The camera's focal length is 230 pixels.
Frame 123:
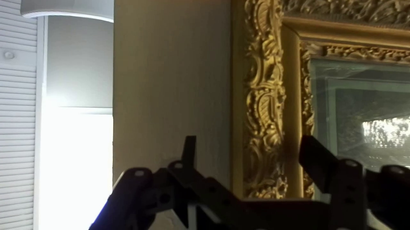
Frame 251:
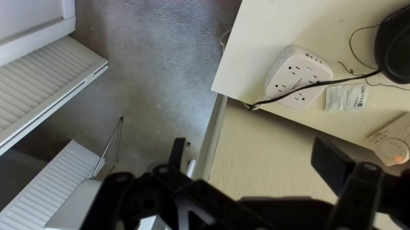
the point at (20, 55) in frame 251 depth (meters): 1.03
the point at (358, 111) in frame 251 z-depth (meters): 0.52
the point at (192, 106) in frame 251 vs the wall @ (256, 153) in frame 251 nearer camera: wall @ (256, 153) in frame 251
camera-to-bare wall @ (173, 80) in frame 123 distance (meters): 0.19
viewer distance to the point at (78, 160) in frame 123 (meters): 1.57
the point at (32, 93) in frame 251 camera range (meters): 1.00
